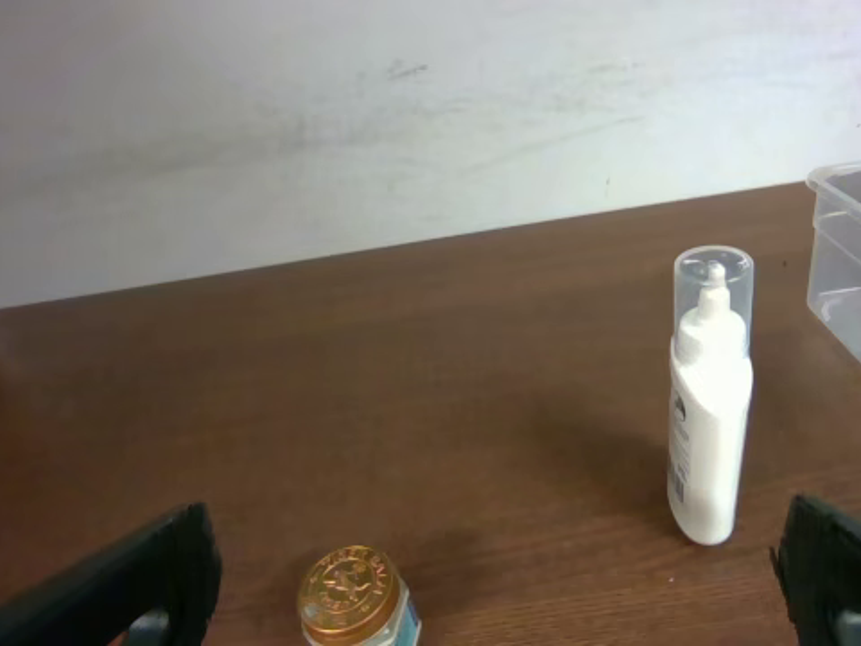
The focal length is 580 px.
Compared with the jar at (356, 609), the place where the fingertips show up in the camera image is higher.
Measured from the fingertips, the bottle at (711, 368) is 0.155 metres away.
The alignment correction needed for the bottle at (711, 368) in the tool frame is 0.081 metres right and 0.043 metres down.
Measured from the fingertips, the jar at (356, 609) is 0.152 metres away.
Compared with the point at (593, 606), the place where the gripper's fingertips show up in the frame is higher.
